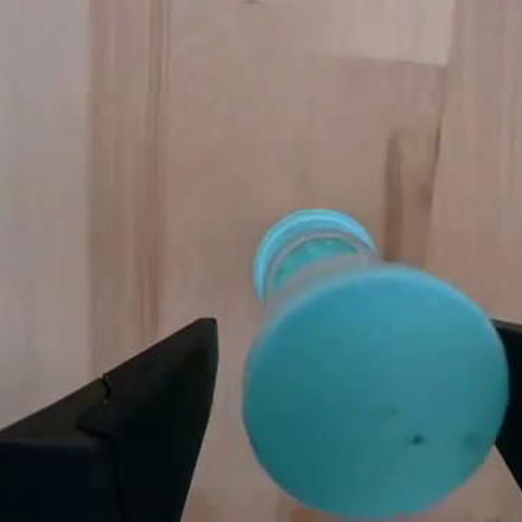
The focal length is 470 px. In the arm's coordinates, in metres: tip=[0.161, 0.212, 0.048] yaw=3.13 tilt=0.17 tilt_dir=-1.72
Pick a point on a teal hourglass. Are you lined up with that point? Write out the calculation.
Teal hourglass: at (371, 383)
Going straight down, the gripper lands at: (342, 340)
Error right in the image ≈ -0.001 m
Error up in the image ≈ 0.008 m (measured parallel to the ground, though from here the point appears below the landing spot)
Image right, in the arm's axes = (cos(yaw), sin(yaw)) = (cos(3.13), sin(3.13)) = (-1.000, 0.012)
Image up, in the arm's axes = (-sin(yaw), cos(yaw)) = (-0.012, -1.000)
Move = error right · image right + error up · image up = -0.001 · (-1.000, 0.012) + 0.008 · (-0.012, -1.000) = (0.001, -0.008) m
Goal = tip + move = (0.161, 0.212) + (0.001, -0.008) = (0.162, 0.204) m
Length of the move = √(0.001² + (-0.008)²) = 0.008 m
Lined up (within 0.02 m)? 0.008 < 0.02, so yes
